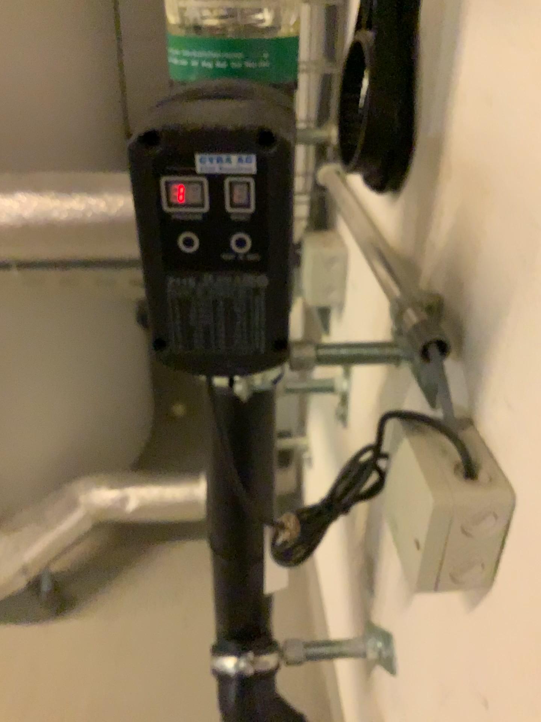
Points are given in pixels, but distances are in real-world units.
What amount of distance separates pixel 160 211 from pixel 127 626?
1.08 m

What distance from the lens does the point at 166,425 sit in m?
1.75

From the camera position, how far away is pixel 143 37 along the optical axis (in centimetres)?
187

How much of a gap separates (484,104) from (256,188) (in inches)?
7.3

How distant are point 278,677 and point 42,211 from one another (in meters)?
0.89

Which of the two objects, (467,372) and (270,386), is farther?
(270,386)

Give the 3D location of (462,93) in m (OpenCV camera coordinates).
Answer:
(0.13, -0.17, 0.40)

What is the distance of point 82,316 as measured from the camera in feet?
4.08

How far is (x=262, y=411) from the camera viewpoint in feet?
1.62

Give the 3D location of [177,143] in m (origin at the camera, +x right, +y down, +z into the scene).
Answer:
(-0.04, -0.09, 0.27)

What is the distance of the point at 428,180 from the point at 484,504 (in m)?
0.25

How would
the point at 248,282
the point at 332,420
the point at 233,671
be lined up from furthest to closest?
the point at 332,420 → the point at 233,671 → the point at 248,282

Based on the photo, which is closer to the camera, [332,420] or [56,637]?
[332,420]

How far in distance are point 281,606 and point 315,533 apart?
83 centimetres

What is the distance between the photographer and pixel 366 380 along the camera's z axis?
71 cm

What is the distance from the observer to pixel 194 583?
1.25m

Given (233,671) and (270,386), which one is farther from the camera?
(233,671)

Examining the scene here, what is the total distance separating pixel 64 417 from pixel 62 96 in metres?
0.63

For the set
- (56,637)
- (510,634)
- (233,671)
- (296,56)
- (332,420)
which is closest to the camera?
(510,634)

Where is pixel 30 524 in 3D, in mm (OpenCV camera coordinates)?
(-440, 316, 1135)

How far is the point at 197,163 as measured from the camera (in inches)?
10.6

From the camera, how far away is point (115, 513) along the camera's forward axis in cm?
120

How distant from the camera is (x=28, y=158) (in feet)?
3.40
